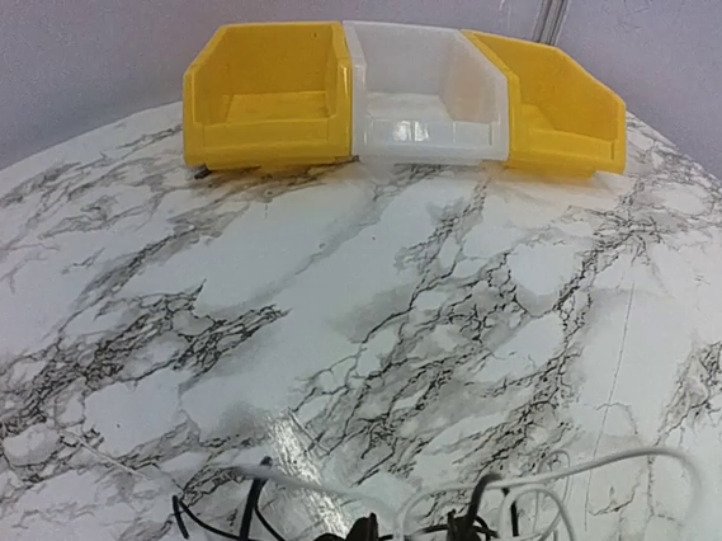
For a robot that picked up the translucent white bin at column 430, row 98, which way would it carry it to reach the yellow bin at column 269, row 85, left or right in the frame?
Left.
With this view, which vertical direction should the gripper go to line up with the translucent white bin at column 430, row 98?
Up.
Advancing 30 inches: do the gripper fingertips pass the yellow bin at column 269, row 85?
Yes.
